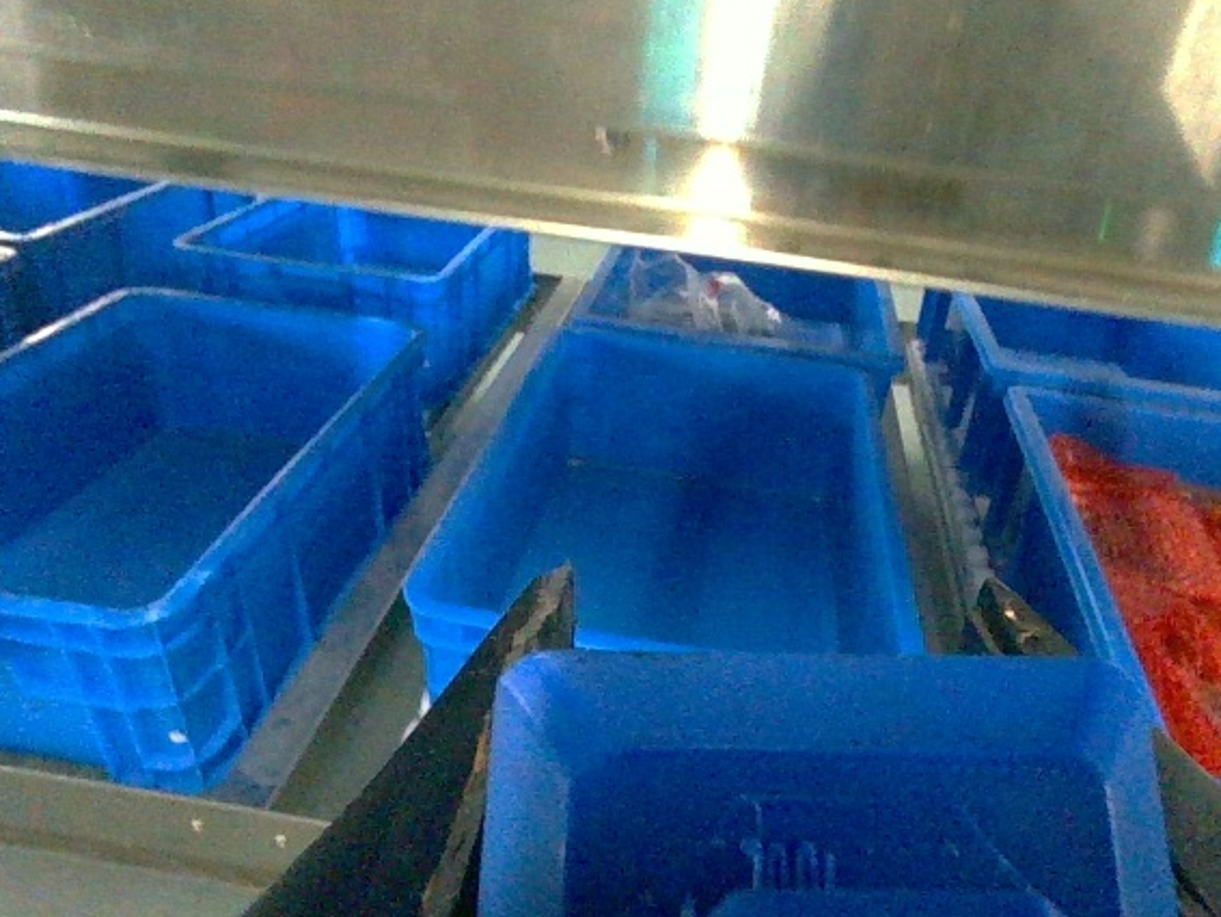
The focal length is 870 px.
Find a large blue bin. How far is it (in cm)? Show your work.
Location: (449, 279)
Edge pixels: (189, 278), (508, 324)
Size in the image = sqrt((508 - 189)^2 + (324 - 278)^2) = 322 px
Physical size ≈ 39.5 cm
Depth = focal length * physical size / size in the image = 870 * 39.5 / 322 = 106.7 cm
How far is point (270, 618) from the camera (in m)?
0.623
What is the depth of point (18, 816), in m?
0.579
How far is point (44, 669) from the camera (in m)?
0.525
